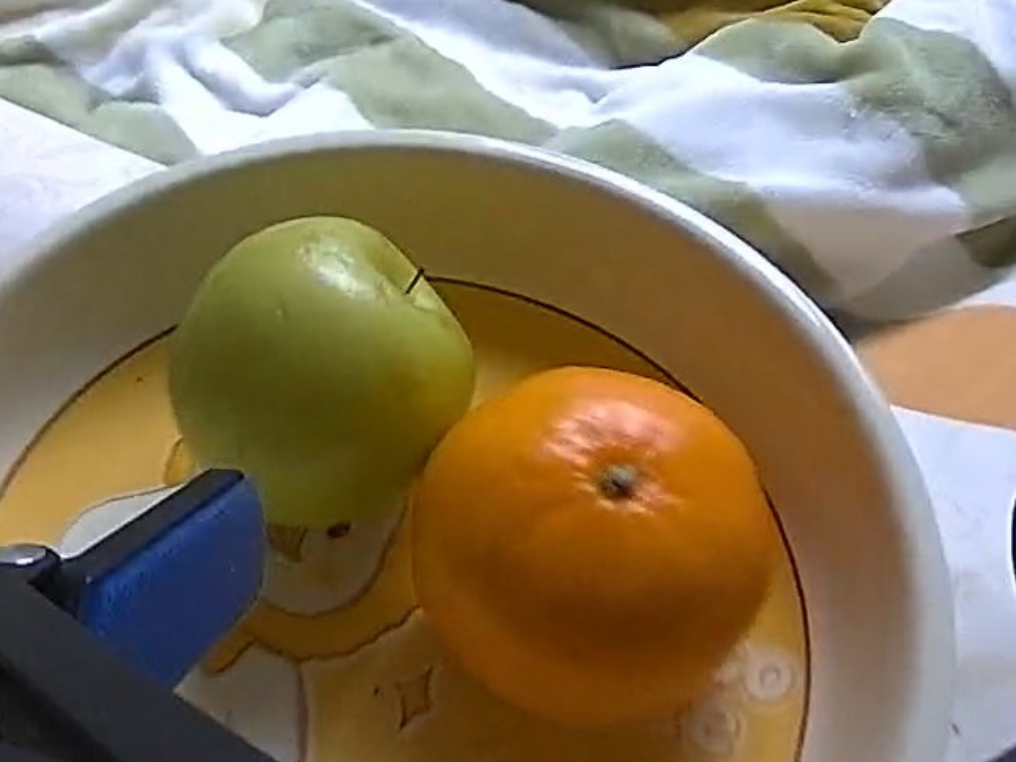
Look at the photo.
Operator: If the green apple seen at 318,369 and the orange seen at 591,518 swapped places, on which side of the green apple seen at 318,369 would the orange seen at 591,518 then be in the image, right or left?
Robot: Left.
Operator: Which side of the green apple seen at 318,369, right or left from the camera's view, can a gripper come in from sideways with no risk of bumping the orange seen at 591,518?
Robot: Left.
